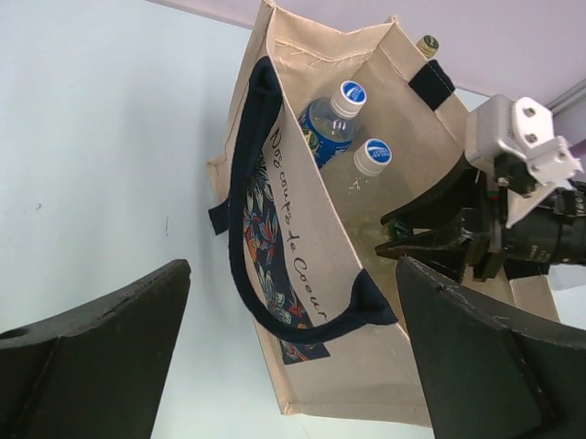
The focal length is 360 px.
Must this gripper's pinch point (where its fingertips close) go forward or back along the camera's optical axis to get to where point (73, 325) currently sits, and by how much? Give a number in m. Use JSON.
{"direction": "back", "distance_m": 0.069}

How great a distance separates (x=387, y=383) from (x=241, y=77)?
301mm

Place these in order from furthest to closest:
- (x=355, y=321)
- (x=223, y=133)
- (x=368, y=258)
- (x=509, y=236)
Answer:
1. (x=223, y=133)
2. (x=368, y=258)
3. (x=509, y=236)
4. (x=355, y=321)

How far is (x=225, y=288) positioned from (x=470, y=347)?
0.380 meters

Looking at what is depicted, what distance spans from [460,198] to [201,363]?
1.047ft

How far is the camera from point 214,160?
1.634 feet

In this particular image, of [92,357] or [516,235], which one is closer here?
[92,357]

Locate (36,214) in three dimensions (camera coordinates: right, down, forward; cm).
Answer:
(-29.1, -0.9, 39.6)

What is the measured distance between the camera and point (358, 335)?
24.5cm

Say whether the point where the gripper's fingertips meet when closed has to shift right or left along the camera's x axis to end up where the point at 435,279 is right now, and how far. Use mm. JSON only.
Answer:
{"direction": "right", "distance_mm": 47}

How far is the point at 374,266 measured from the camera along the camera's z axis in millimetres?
377

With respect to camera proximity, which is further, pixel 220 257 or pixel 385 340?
pixel 220 257

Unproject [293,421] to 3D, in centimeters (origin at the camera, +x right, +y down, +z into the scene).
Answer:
(-0.3, 23.2, 41.4)

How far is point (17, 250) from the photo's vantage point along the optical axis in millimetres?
377

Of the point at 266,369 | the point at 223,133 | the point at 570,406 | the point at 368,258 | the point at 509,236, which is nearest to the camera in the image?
the point at 570,406

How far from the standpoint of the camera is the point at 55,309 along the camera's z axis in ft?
1.213

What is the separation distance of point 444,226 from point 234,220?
0.178m

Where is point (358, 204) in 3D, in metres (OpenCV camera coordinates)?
(0.066, -0.019, 0.380)

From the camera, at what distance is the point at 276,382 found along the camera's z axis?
1.377ft

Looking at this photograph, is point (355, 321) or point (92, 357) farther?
point (355, 321)

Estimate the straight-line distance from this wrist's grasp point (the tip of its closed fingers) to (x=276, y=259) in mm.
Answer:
180

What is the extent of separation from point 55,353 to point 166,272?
0.059 meters

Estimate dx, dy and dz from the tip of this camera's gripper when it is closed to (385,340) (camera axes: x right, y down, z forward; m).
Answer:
(0.057, 0.056, 0.072)

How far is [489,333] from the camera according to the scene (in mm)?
79

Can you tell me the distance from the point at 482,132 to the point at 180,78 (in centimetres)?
45.9

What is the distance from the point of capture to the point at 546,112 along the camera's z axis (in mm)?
212

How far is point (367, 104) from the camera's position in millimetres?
385
